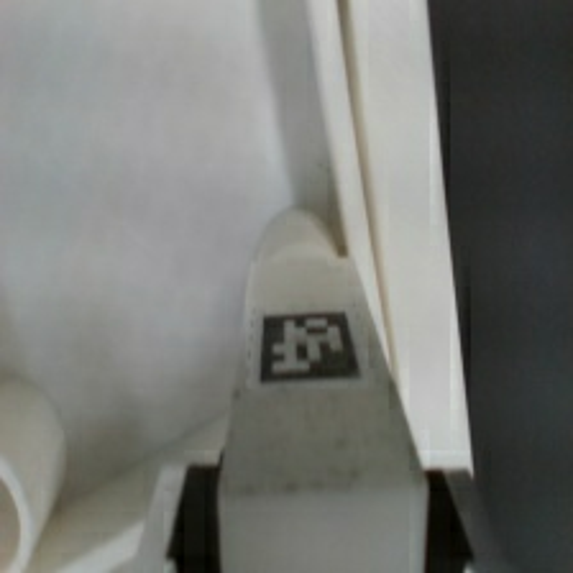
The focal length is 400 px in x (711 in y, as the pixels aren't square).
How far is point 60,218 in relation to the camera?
144 mm

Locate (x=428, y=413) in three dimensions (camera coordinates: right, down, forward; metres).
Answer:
(0.046, 0.025, 0.135)

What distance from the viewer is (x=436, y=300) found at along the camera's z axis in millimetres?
128

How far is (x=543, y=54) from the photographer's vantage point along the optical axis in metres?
0.143

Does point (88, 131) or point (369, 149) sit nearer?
point (369, 149)

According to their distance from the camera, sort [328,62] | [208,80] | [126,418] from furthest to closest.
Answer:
[126,418], [208,80], [328,62]

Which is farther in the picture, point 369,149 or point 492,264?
point 492,264

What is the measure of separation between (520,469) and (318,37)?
0.445 ft

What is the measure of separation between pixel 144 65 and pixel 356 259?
8.0cm

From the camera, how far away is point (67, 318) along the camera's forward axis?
0.494ft

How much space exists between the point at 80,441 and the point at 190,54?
9.5 cm

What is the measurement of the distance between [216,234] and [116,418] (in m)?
0.058

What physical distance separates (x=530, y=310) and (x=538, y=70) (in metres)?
0.052

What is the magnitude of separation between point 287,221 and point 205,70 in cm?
4.0

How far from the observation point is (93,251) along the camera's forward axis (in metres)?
0.146

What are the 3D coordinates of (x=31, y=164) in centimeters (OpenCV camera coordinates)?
(-9.0, -2.3, 14.0)

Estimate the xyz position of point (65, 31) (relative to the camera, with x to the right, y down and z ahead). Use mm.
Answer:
(-74, -46, 133)

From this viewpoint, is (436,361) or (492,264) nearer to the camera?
(436,361)

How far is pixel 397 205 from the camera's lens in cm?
12.2

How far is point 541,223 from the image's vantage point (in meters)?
0.153

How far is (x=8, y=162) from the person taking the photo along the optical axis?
0.459 feet

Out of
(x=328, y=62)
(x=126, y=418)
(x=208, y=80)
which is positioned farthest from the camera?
(x=126, y=418)

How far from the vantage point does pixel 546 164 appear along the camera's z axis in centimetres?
15.0
